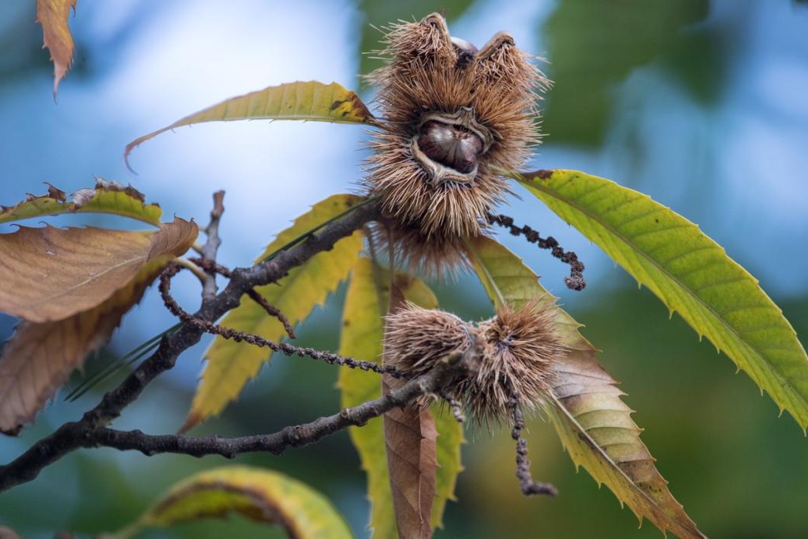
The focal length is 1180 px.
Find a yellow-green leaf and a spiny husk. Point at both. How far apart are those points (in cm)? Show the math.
Yellow-green leaf: pixel (697, 291), depth ≈ 41.6 cm
Spiny husk: pixel (446, 92), depth ≈ 43.5 cm
Difference in the image plane ≈ 11.4 cm
Depth difference = 43.5 - 41.6 = 1.9 cm
Straight-line distance = sqrt(difference in the image plane^2 + depth difference^2) = sqrt(11.4^2 + 1.9^2) = 11.6 cm
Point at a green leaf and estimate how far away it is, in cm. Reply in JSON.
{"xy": [280, 107], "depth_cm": 42.1}
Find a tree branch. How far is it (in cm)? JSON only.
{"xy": [289, 432], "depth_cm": 38.2}
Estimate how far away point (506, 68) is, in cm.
44.2
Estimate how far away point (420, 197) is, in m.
0.43
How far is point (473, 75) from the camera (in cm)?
43.7
